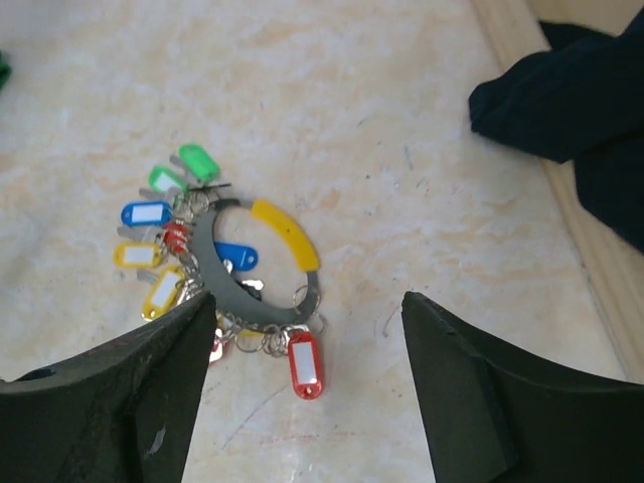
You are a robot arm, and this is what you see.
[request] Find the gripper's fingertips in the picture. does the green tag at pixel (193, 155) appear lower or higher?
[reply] Higher.
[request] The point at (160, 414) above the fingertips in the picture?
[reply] Nope.
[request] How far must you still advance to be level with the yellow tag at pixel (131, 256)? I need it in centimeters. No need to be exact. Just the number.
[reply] 13
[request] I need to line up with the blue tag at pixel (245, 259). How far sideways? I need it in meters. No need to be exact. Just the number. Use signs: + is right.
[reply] -0.06
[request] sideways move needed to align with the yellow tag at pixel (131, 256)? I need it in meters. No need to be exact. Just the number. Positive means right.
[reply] -0.16
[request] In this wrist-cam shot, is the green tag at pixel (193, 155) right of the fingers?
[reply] Nope.
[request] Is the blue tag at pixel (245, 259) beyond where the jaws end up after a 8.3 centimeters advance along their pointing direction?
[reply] Yep.
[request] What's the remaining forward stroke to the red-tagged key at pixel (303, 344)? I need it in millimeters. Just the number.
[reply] 49
